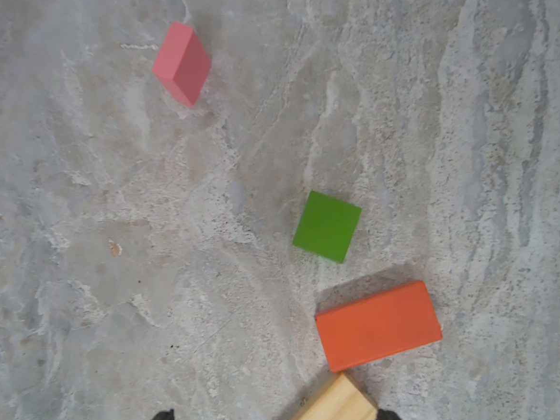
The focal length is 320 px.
Q1. To push the pink block at [182, 61] toward the green block at [329, 218], which side of the pink block at [182, 61] does my hand go on, right or left, from the camera's view?
A1. left

Q2. From the camera's view, does putting your hand on the right side of the pink block at [182, 61] and pushing move the pink block at [182, 61] toward the green block at [329, 218]?
A2. no

Q3. If the items were numbered upward starting from the bottom of the picture, which of the green block at [329, 218] or the orange block at [387, 324] gets the larger number?
A3. the green block

Q4. If a loop walks image rows from top to bottom, which of the pink block at [182, 61] or the green block at [329, 218] does it hit first?
A4. the pink block

